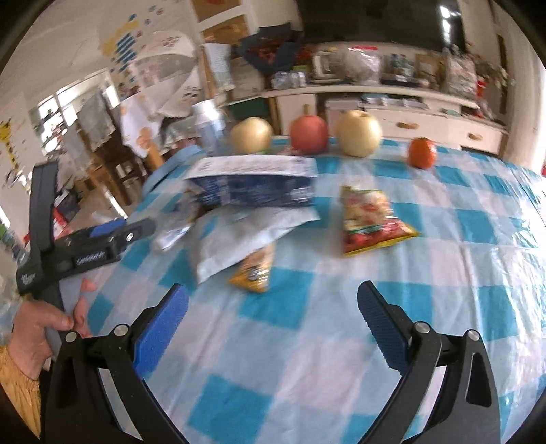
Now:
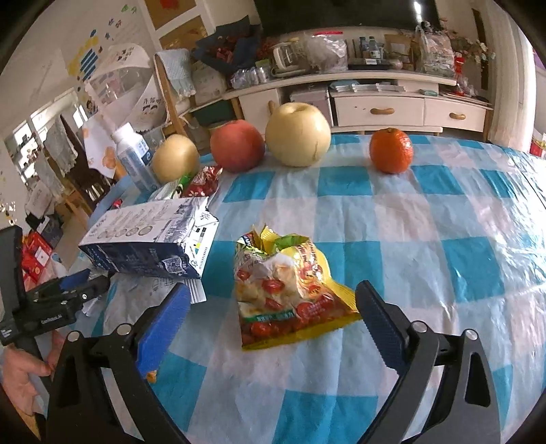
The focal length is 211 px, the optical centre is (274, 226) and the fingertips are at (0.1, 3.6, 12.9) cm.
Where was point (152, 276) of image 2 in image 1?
[267, 206]
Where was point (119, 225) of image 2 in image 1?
[238, 166]
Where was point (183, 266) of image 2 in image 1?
[309, 194]
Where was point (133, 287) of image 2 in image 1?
[242, 217]
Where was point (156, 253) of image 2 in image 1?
[290, 184]
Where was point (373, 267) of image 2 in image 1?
[416, 216]
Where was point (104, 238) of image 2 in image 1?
[232, 172]
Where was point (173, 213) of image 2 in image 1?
[292, 162]
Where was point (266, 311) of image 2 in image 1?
[365, 225]
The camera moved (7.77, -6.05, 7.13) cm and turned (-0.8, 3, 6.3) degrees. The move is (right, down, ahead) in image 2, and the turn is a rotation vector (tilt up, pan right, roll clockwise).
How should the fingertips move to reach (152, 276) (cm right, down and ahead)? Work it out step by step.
In image 1: (267, 206)
Lens distortion: too large to triangulate
Estimated depth ≈ 13.7 cm
Right of the camera ≈ -9.3 cm
Down from the camera ≈ 3.9 cm
Offset = (right, down, depth) − fingertips = (-9.3, 3.9, 13.7) − (0.1, 3.6, 12.9) = (-9.4, 0.3, 0.8) cm
Between the fingers? no
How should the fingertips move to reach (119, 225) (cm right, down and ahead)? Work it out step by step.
In image 1: (238, 166)
Lens distortion: too large to triangulate
Estimated depth ≈ 13.2 cm
Right of the camera ≈ -12.2 cm
Down from the camera ≈ 0.0 cm
Offset = (right, down, depth) − fingertips = (-12.2, 0.0, 13.2) − (0.1, 3.6, 12.9) = (-12.3, -3.6, 0.3) cm
Between the fingers? no
